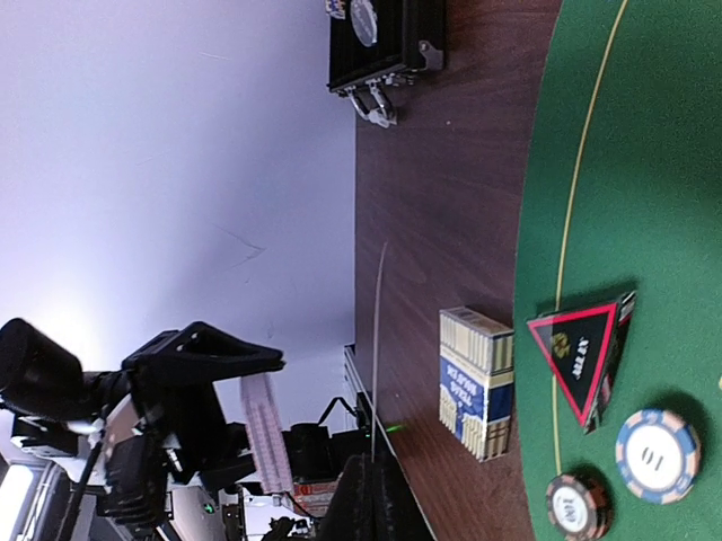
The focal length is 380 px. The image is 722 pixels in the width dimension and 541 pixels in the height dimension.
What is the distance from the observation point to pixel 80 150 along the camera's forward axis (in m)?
0.463

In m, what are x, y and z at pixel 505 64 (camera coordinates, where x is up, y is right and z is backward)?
(0.118, 0.081, -0.191)

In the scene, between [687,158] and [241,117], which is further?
[241,117]

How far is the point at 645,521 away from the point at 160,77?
677 mm

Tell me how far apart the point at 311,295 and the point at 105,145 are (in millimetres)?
429

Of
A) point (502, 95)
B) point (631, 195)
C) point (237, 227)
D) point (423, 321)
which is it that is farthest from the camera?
point (237, 227)

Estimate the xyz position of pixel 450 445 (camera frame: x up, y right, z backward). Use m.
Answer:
(-0.158, 0.075, -0.310)

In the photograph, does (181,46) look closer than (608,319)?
No

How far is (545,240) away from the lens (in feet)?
0.591

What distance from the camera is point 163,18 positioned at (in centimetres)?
42.6

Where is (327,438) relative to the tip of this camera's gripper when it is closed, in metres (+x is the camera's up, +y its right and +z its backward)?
(-0.198, -0.059, -0.433)

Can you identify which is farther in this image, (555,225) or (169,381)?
(169,381)

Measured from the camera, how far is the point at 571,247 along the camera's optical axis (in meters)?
0.162

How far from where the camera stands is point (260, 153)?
54.5 centimetres

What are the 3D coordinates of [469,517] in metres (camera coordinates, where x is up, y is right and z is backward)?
(-0.217, 0.090, -0.275)

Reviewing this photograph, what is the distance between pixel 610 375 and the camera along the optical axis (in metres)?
0.139

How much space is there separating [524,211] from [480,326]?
75 mm

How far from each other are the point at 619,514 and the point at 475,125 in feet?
0.784

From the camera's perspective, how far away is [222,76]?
0.487m

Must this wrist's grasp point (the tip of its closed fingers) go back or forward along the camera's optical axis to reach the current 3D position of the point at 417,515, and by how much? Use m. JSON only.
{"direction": "back", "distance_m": 0.028}

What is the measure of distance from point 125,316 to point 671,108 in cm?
74.2

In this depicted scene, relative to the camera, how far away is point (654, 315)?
11.7cm

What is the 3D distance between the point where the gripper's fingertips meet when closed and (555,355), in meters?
0.115

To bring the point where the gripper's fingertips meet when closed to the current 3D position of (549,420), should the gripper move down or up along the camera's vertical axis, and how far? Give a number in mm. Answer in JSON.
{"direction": "down", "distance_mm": 29}

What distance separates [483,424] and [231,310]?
51.7 centimetres

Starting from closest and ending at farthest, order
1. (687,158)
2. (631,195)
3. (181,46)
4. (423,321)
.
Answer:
(687,158) → (631,195) → (423,321) → (181,46)

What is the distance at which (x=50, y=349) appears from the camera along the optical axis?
0.637ft
